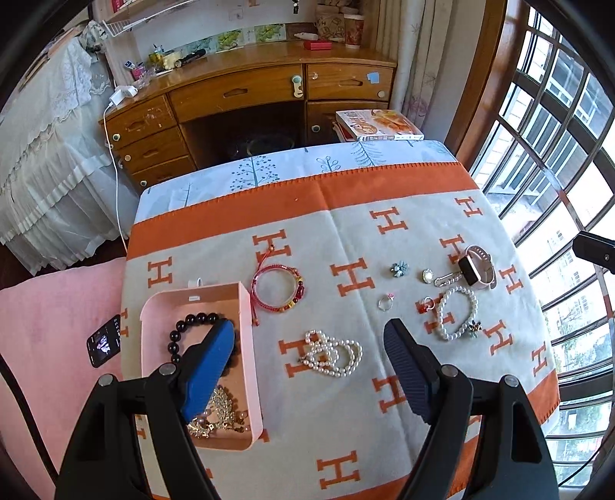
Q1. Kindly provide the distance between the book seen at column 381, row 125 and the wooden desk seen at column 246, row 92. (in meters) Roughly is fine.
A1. about 0.48 meters

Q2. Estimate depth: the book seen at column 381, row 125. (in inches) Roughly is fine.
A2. about 25 inches

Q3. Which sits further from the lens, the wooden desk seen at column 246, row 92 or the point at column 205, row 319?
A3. the wooden desk seen at column 246, row 92

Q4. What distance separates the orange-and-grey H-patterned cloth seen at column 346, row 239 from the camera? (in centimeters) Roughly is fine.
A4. about 32 centimeters

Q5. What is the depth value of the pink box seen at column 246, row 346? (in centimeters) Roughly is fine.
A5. about 23 centimeters

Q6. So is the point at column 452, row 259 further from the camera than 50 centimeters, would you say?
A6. no

